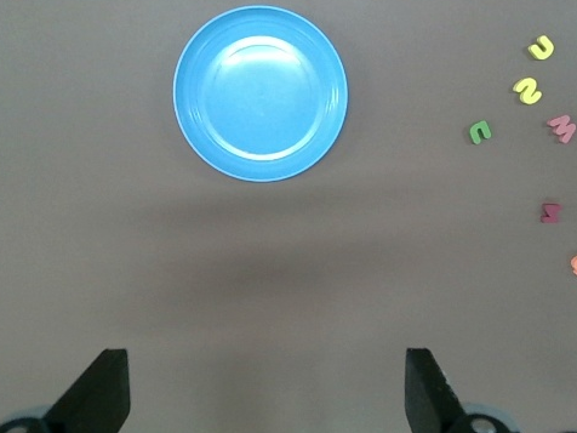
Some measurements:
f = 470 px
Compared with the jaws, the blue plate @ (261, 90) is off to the left.
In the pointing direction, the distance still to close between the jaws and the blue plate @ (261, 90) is 39.6 cm.
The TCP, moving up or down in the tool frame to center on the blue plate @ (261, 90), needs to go 13.4 cm up.
